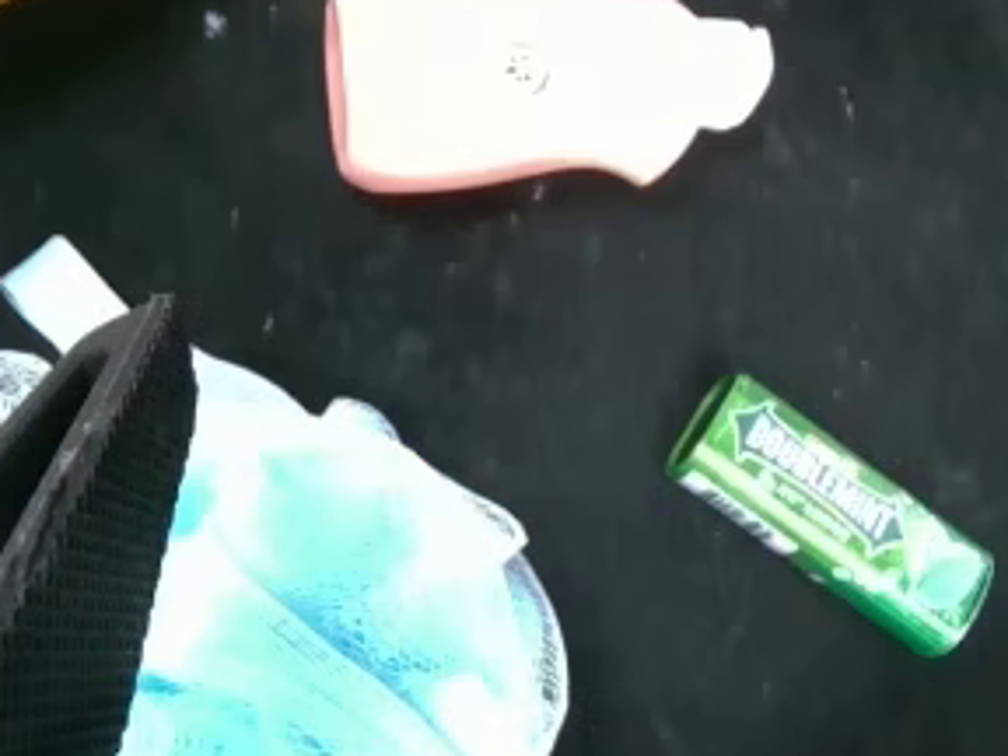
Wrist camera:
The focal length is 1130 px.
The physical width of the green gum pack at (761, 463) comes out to 0.030 m.
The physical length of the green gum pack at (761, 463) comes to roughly 0.083 m.
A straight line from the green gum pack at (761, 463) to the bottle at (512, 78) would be 0.108 m long.
